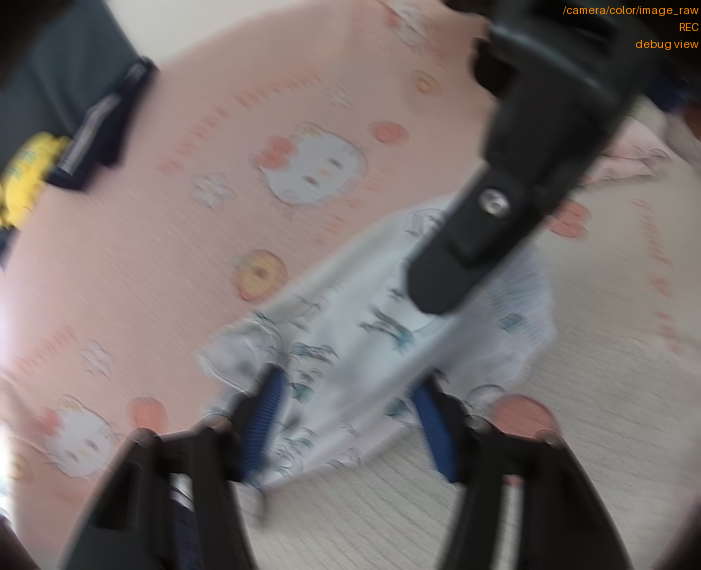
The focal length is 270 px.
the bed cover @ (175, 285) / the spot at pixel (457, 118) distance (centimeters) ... 53
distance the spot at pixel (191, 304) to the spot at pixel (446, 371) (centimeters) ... 31
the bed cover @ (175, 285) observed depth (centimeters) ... 30
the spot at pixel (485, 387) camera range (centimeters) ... 12
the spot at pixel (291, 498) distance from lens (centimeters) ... 16
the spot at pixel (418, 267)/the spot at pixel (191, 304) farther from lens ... spot at pixel (191, 304)
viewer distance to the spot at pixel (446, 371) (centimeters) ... 11
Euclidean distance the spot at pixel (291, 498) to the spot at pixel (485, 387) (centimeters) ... 15
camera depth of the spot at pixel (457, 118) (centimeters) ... 37
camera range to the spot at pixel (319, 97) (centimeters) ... 38
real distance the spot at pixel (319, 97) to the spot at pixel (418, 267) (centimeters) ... 48
